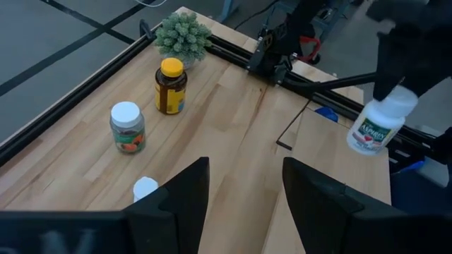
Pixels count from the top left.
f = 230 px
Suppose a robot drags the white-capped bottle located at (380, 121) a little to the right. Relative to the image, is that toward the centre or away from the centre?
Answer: Away from the centre.
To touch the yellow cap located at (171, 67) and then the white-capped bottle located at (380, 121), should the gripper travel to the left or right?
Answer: Right.
